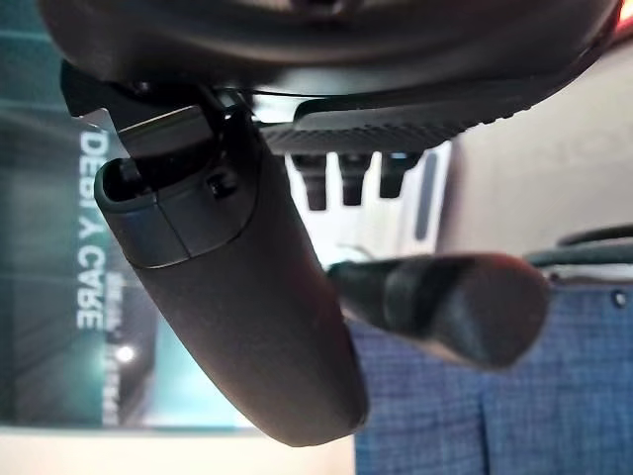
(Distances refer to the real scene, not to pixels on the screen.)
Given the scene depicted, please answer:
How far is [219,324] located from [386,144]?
6.3 cm

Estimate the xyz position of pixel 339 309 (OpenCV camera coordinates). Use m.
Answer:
(0.006, 0.017, 0.081)

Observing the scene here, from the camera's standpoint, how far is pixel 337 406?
78 mm

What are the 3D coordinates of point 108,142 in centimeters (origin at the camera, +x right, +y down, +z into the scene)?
(-72.0, -36.7, 103.7)

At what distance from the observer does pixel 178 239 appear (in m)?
0.059

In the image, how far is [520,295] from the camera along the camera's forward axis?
6.7cm

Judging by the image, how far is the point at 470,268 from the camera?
70 mm

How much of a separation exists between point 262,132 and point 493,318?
6.7cm

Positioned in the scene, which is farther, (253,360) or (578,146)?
(578,146)

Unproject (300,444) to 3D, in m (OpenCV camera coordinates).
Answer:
(-0.004, 0.057, 0.086)

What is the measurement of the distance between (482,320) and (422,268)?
0.026m

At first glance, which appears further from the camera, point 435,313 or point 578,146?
point 578,146

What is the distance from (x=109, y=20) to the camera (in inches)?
1.56

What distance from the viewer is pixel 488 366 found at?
74 millimetres

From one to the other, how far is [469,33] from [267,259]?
0.052 m

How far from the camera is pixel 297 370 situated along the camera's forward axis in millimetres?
73

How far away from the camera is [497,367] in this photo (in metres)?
0.075

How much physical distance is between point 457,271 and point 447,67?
0.044m

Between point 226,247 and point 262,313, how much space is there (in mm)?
17

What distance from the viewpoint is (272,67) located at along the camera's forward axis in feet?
0.161

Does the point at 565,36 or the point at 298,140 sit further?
the point at 298,140

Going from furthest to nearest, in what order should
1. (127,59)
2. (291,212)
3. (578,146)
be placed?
(578,146), (291,212), (127,59)

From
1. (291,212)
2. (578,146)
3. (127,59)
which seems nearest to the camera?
(127,59)
